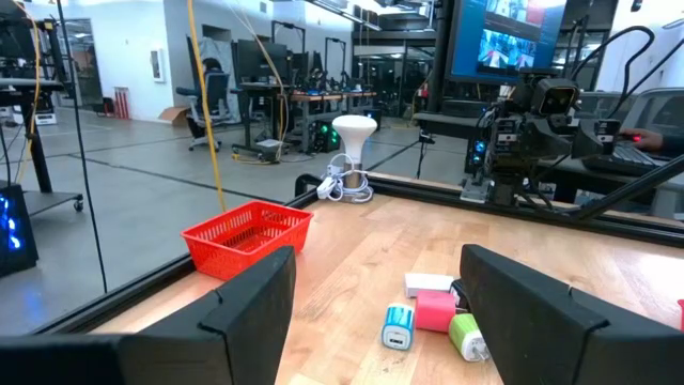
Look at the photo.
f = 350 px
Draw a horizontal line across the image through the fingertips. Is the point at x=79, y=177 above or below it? above
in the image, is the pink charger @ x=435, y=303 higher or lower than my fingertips lower
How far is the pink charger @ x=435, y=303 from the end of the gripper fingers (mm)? 293
